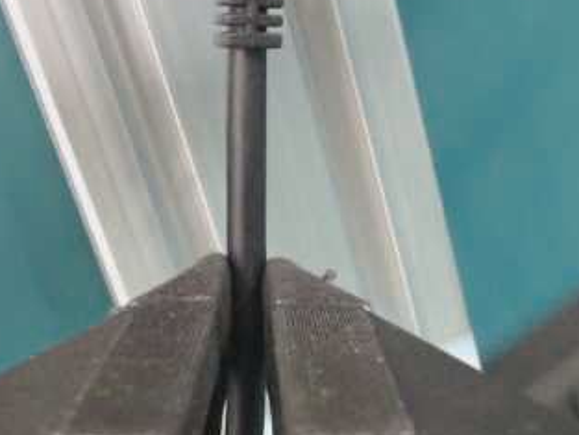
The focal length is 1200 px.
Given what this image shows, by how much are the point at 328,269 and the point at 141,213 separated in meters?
0.035

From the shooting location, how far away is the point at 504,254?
0.259 m

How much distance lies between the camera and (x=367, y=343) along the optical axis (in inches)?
4.54

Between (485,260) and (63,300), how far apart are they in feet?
0.294

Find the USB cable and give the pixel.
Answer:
(246, 145)

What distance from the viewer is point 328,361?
0.108 metres

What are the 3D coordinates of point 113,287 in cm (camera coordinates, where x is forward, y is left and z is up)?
(20.5, 3.0, -1.2)

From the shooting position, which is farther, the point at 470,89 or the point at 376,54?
the point at 470,89

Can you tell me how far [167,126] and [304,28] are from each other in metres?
0.028

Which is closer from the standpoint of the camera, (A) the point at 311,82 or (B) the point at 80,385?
(B) the point at 80,385

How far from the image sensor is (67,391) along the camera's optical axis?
9.9 cm

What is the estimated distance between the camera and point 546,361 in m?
0.255

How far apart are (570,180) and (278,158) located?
8.1 centimetres

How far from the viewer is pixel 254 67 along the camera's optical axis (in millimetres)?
155

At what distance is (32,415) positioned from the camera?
0.093m

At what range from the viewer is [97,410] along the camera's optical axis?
9.5 cm

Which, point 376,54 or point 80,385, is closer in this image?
point 80,385

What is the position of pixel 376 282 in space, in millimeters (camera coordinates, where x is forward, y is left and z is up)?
(218, -16, -12)
